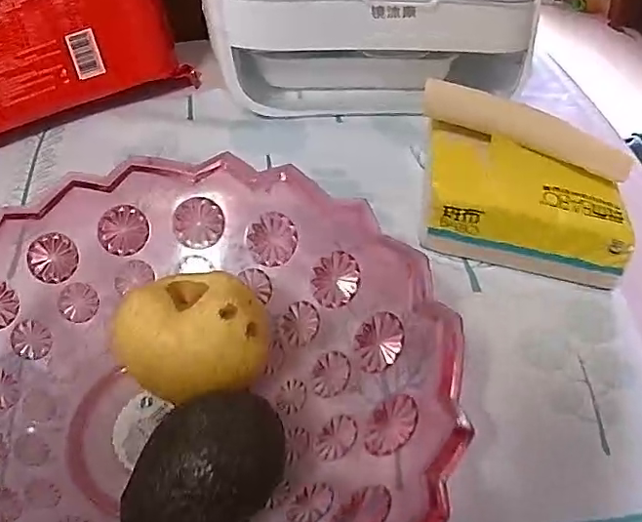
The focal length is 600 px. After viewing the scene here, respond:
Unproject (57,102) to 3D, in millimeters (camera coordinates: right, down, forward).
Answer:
(-208, -142, 456)

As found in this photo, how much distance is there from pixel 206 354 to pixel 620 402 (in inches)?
9.41

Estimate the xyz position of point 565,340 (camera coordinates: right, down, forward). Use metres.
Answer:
(0.150, 0.038, 0.341)

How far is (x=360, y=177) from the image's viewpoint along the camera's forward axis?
43.1 cm

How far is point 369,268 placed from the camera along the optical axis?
0.965ft

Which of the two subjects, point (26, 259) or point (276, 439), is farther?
point (26, 259)

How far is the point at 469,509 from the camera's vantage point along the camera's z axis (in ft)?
0.876

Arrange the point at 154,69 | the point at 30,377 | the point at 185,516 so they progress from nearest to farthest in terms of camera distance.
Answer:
the point at 185,516 → the point at 30,377 → the point at 154,69

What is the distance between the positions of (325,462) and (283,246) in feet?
0.388

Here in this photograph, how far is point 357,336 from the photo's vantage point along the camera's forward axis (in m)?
0.287

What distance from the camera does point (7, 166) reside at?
1.467 feet

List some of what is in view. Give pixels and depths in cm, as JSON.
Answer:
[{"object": "yellow tissue pack", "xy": [526, 201], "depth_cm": 34.4}, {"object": "dark avocado", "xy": [204, 469], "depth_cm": 22.0}, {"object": "yellow pear", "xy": [191, 338], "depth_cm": 25.6}]

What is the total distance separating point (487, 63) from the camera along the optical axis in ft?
1.493

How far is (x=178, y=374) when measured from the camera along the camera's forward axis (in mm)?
255

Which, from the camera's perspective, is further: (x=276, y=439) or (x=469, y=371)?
(x=469, y=371)

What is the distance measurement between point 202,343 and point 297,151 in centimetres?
23.1

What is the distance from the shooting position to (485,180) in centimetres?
35.2

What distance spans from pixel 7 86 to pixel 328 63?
0.256 m
